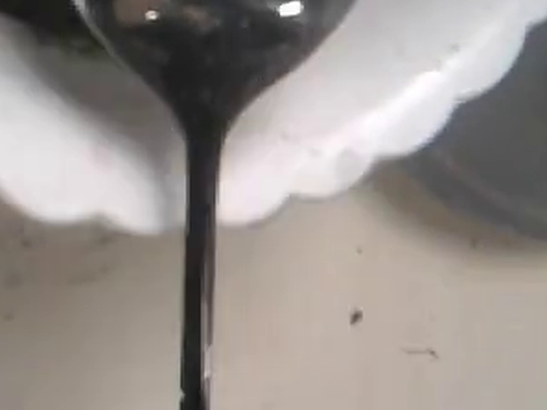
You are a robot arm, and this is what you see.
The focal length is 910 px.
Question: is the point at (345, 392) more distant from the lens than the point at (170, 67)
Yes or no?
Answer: yes

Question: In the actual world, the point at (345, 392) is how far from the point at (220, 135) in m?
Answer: 0.186 m

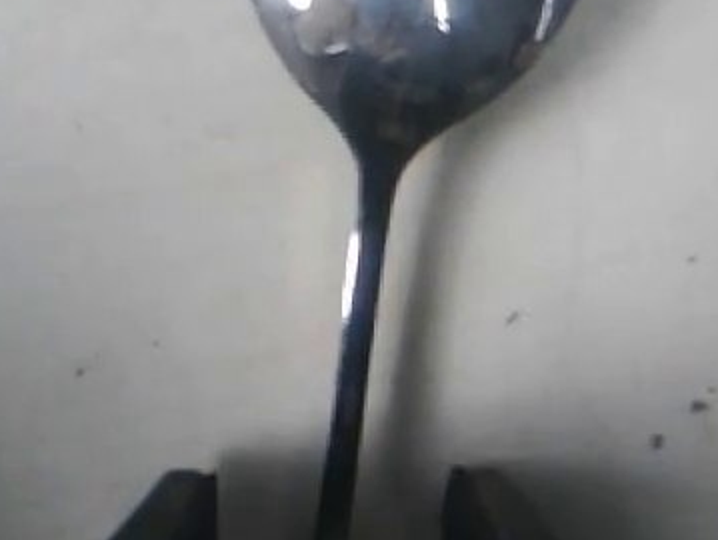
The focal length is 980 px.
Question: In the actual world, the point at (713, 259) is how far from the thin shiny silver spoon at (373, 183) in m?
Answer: 0.040 m

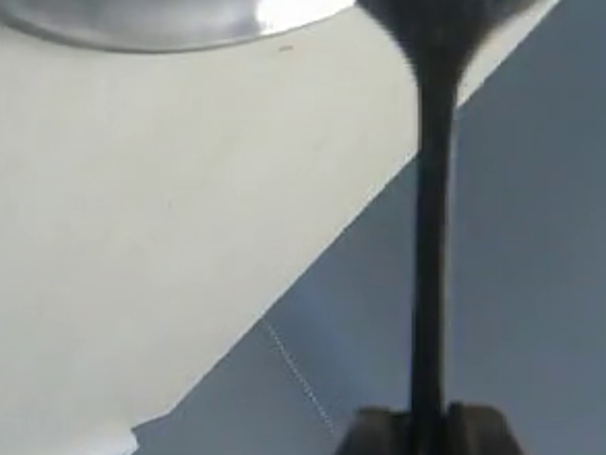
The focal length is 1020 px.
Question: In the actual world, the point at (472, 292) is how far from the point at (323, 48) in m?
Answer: 0.553 m

